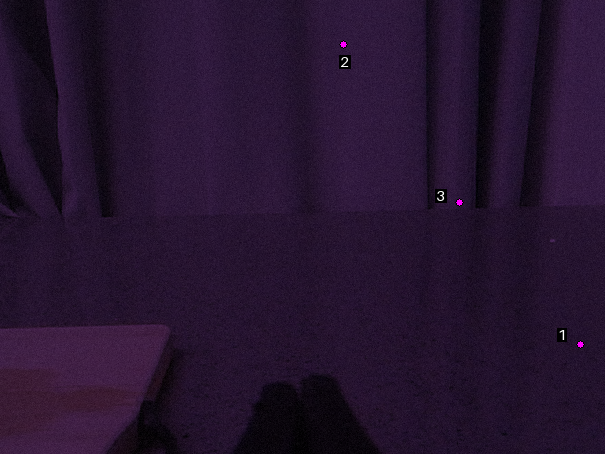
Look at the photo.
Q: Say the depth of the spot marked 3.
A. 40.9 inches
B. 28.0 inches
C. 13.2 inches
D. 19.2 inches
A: B
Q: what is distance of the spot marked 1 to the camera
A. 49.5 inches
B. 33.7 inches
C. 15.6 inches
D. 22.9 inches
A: C
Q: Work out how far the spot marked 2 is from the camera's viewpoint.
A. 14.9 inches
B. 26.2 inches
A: B
